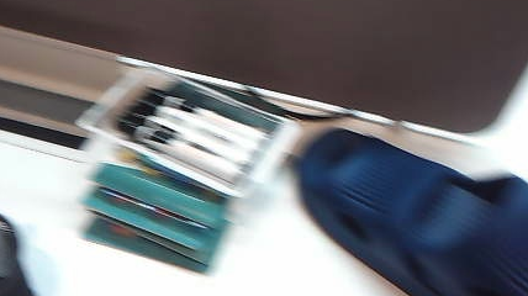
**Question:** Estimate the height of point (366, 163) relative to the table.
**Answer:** 5.7 centimeters.

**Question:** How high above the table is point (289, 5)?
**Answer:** 14.4 centimeters.

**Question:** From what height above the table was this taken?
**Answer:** 46.4 centimeters.

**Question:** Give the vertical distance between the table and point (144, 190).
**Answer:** 4.5 centimeters.

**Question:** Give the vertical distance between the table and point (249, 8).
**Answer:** 13.0 centimeters.

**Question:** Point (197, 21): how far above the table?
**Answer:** 9.9 centimeters.

